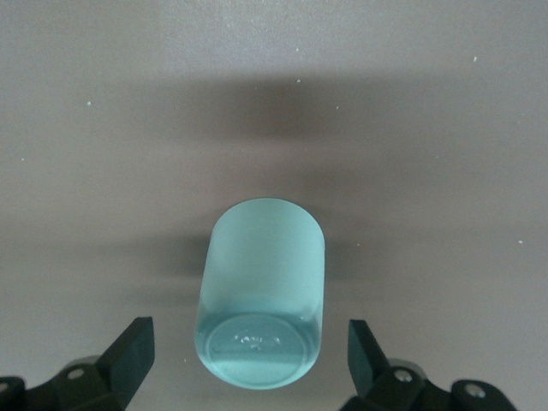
Input: Depth reading at pixel x=48, y=139?
Output: about 19.1 centimeters
Input: Depth reading at the cup at x=261, y=291?
Output: about 13.7 centimeters
Input: Depth reading at pixel x=478, y=32?
Output: about 16.1 centimeters
